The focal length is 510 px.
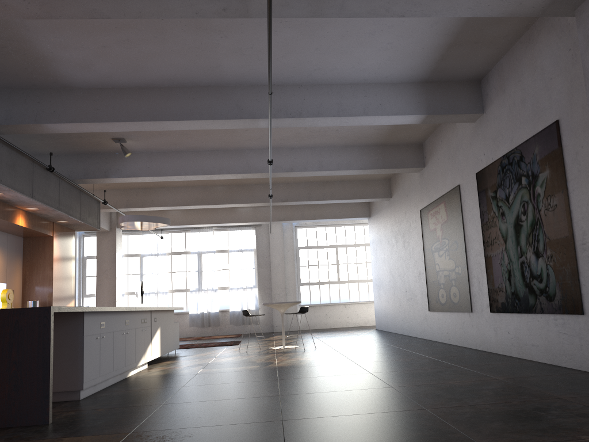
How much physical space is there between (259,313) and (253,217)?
403 centimetres

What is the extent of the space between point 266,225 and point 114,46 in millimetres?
12620

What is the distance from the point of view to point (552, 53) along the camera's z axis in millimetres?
5648

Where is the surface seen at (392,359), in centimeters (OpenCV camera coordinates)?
(111, 184, 739)

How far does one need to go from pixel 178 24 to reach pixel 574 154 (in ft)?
14.6

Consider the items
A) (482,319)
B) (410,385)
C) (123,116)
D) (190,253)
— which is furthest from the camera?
(190,253)

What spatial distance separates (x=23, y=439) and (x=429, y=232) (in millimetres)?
7968

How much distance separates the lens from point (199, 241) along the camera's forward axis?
18.2 meters

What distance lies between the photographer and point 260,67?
670cm

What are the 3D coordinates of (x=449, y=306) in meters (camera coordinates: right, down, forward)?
(2.42, 1.35, 9.24)

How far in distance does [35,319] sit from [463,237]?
251 inches

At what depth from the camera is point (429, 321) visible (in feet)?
34.2

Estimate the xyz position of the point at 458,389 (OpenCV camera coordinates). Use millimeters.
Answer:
(1306, 1444, 4681)

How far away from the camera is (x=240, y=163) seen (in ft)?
32.8

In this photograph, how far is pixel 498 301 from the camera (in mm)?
7227

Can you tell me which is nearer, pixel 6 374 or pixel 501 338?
pixel 6 374

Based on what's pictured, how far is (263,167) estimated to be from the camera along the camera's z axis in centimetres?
1004

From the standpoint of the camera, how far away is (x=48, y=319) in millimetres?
4308

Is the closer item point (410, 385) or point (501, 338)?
point (410, 385)

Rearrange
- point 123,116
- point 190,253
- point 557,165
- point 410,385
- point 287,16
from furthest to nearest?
point 190,253
point 123,116
point 557,165
point 410,385
point 287,16

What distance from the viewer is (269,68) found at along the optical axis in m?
5.23

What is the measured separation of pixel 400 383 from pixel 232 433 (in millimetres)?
2216

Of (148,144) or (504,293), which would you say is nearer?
(504,293)
